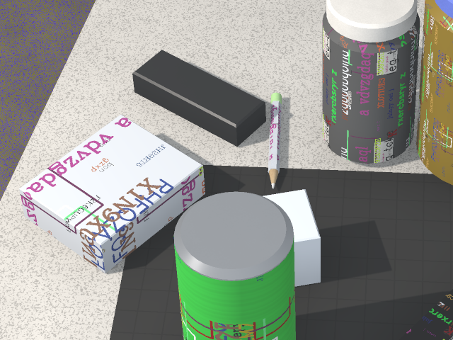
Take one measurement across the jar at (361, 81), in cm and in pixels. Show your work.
Real span ≈ 6.1 cm
Endpoints: (323, 81), (416, 82)
Span in the image = √((416 − 323)² + (82 − 81)²) = 93 px
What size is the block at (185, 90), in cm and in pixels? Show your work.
Real span ≈ 9.8 cm
Endpoints: (139, 67), (258, 127)
Span in the image = √((258 − 139)² + (127 − 67)²) = 133 px
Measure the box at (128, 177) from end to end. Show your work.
Real span ≈ 9.8 cm
Endpoints: (54, 237), (169, 145)
Span in the image = √((169 − 54)² + (237 − 145)²) = 147 px
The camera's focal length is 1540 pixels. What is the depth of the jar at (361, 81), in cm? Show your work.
Depth = focal length × real span / span in the image = 1540 × 6.1 / 93 = 101.0 cm
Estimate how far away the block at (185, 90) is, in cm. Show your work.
Depth = focal length × real span / span in the image = 1540 × 9.8 / 133 = 113.5 cm
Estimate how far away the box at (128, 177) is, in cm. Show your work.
Depth = focal length × real span / span in the image = 1540 × 9.8 / 147 = 102.7 cm
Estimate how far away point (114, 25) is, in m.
1.167
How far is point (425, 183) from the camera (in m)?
1.033
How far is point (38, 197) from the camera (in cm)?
99.9
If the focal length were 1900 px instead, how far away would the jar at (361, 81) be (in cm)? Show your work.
Depth = focal length × real span / span in the image = 1900 × 6.1 / 93 = 124.6 cm
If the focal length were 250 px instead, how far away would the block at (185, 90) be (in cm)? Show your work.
Depth = focal length × real span / span in the image = 250 × 9.8 / 133 = 18.4 cm
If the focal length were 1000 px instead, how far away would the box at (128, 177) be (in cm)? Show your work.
Depth = focal length × real span / span in the image = 1000 × 9.8 / 147 = 66.7 cm
